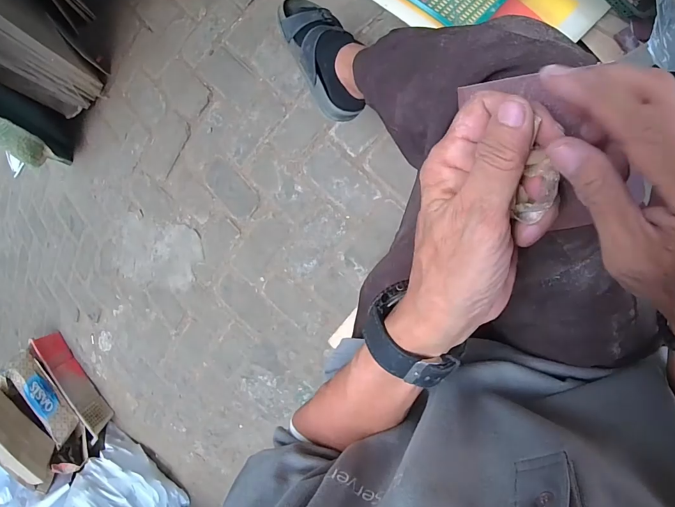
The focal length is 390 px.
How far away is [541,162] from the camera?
0.171m

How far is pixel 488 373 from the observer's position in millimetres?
291

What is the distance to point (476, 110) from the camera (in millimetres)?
175

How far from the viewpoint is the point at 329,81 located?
576mm

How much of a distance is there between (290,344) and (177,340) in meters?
0.387

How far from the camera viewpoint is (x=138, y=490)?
45.07 inches

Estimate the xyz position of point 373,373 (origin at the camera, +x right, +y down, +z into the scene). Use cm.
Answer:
(2.2, 7.9, 25.4)

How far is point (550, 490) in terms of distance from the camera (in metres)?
0.171

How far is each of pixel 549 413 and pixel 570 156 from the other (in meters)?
0.200

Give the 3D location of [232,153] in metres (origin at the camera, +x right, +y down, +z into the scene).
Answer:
(-0.277, -0.250, 0.958)

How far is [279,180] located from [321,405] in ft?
2.338

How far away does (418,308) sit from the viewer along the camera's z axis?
0.648 feet

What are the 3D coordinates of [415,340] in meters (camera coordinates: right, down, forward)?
(0.042, 0.048, 0.209)

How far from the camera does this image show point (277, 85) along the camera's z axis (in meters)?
0.901

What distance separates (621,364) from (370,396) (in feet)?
0.760

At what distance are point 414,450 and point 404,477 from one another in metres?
0.025

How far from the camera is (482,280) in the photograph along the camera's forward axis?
0.567 feet

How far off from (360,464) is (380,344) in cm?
9.8
